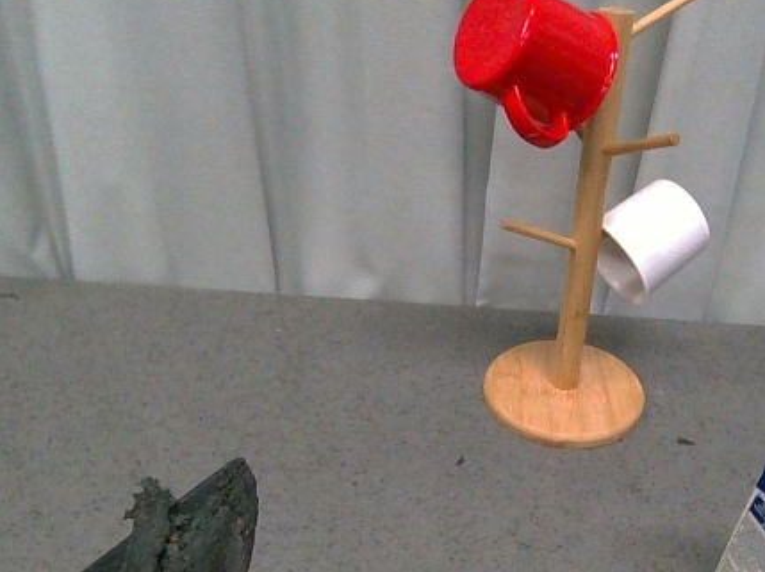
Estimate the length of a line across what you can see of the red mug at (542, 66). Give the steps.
True size ≈ 9.1 cm
Edges: (460, 23), (601, 97)
Size in pixels = √((601 − 460)² + (97 − 23)²) = 159 px
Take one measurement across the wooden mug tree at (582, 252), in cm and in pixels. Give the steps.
True size ≈ 29.6 cm
Edges: (550, 444), (624, 9)
Size in pixels = √((624 − 550)² + (444 − 9)²) = 441 px
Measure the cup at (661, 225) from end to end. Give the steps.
True size ≈ 8.6 cm
Edges: (604, 275), (693, 198)
Size in pixels = √((693 − 604)² + (275 − 198)²) = 118 px
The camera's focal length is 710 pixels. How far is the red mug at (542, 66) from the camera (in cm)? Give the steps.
Distance from the camera = focal length × true size / size in pixels = 710 × 9.1 / 159 = 40.6 cm
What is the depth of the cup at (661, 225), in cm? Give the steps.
Distance from the camera = focal length × true size / size in pixels = 710 × 8.6 / 118 = 51.7 cm
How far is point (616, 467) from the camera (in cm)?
52.1
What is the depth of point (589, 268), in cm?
51.3
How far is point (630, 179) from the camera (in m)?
0.62
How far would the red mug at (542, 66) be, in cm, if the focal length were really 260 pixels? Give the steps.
Distance from the camera = focal length × true size / size in pixels = 260 × 9.1 / 159 = 14.9 cm
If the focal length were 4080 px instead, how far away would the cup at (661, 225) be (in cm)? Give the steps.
Distance from the camera = focal length × true size / size in pixels = 4080 × 8.6 / 118 = 297.4 cm
